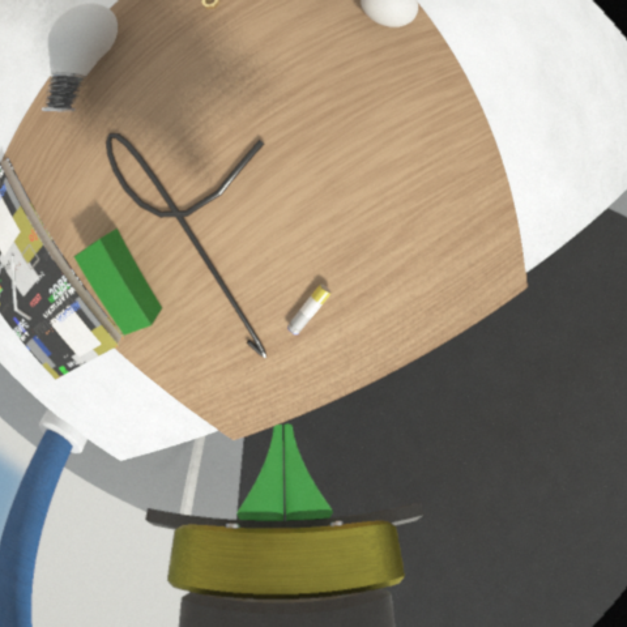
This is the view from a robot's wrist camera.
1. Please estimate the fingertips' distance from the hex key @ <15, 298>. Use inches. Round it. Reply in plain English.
Right now, the hex key @ <15, 298> is 11 in from the gripper tips.
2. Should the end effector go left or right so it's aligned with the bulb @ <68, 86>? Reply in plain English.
With respect to the fingers, the bulb @ <68, 86> is located on the left.
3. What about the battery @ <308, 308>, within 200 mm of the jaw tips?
Yes.
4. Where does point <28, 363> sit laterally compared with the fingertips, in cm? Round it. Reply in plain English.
Measured left/right from the fingertips, point <28, 363> sits 34 cm left.
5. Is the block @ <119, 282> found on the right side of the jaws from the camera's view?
No.
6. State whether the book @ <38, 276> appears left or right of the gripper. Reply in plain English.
Relative to my fingers, the book @ <38, 276> is on my left.
